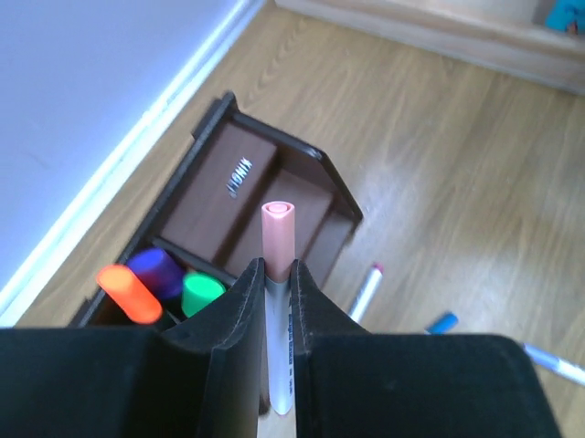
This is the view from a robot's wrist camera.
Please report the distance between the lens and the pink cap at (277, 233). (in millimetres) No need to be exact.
136
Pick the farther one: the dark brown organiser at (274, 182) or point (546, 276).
point (546, 276)
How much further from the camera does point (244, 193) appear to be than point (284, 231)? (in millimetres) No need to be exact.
105
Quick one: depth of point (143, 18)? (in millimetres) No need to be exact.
348
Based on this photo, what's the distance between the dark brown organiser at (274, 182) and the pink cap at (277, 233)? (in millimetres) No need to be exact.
154
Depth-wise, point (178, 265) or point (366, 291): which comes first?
point (178, 265)
